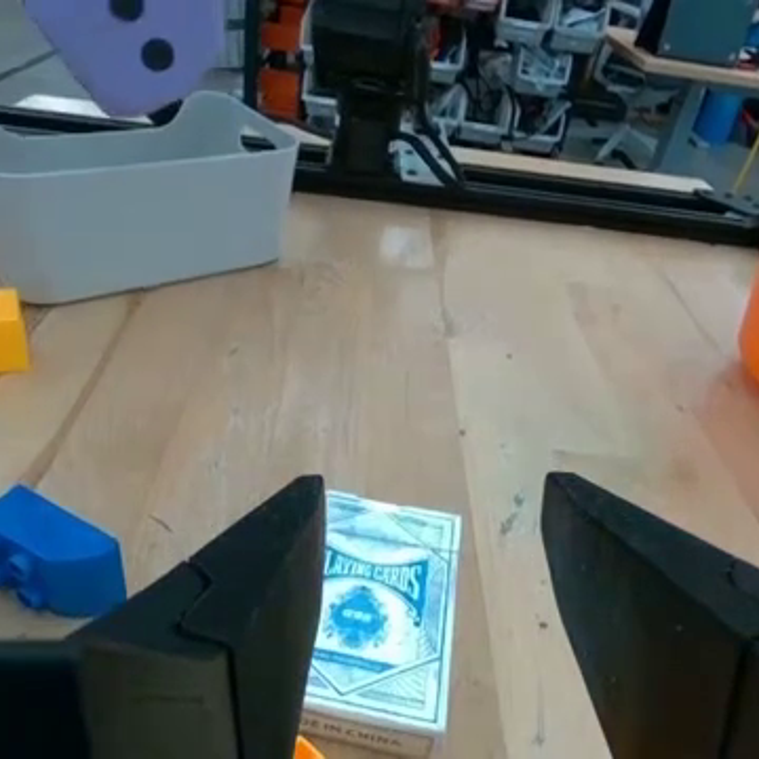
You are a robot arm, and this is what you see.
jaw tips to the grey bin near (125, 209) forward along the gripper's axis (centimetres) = 30
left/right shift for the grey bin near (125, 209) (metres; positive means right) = -0.15
